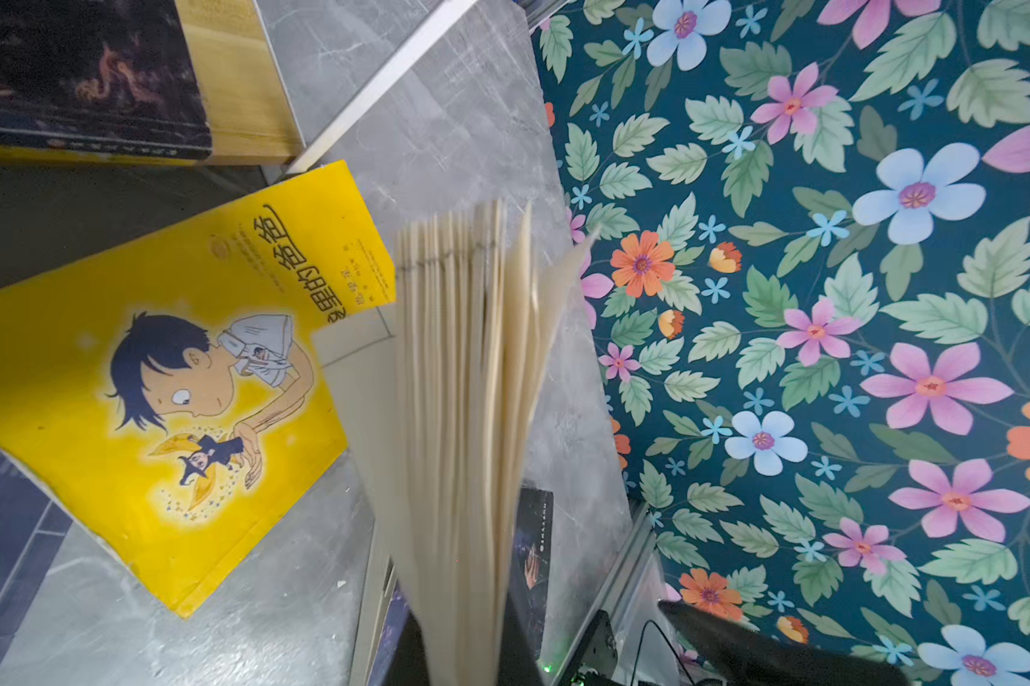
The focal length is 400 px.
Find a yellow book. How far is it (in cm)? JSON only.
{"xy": [132, 368], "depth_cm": 16.8}
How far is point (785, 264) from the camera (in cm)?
48.2
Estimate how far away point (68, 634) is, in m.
0.165
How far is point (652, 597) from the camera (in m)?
0.632
